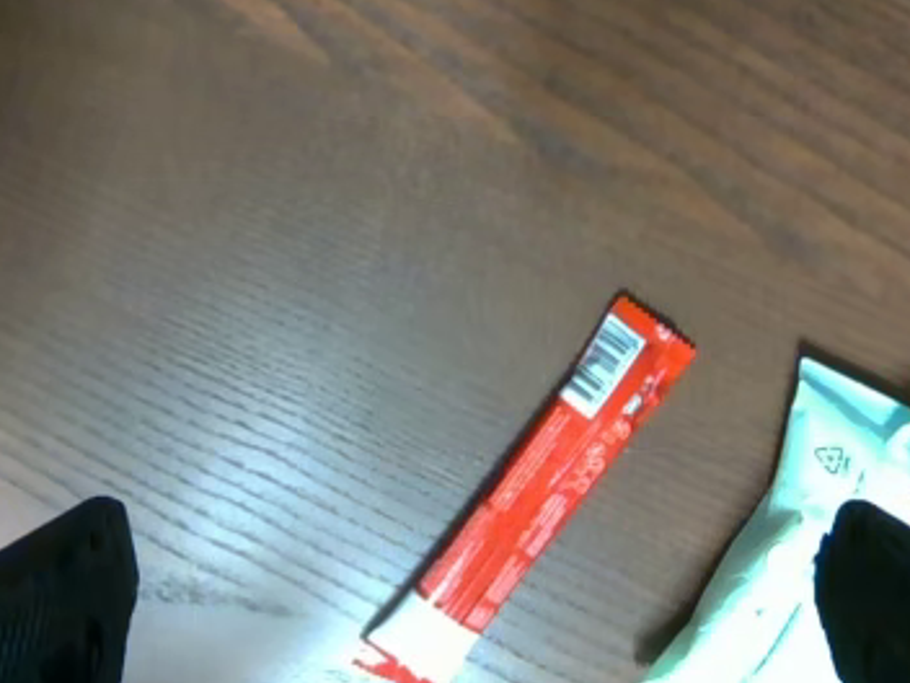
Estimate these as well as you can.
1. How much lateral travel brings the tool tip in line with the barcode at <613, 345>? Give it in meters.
It comes to 0.049 meters to the right.
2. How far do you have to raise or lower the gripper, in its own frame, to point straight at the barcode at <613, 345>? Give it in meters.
It's 0.081 meters down in the gripper's frame.
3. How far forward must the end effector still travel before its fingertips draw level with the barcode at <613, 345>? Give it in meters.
Something like 0.170 meters.
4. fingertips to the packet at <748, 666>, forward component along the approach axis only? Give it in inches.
Roughly 4.5 inches ahead of the tips.
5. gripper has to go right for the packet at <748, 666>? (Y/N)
Y
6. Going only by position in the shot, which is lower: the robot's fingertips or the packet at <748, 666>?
In the shot, the packet at <748, 666> appears lower than the robot's fingertips.
